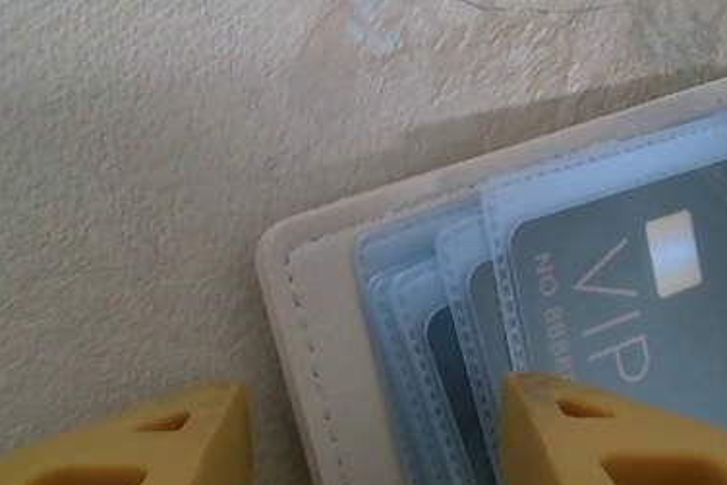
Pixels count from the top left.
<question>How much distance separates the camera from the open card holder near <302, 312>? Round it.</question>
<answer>approx. 4 in</answer>
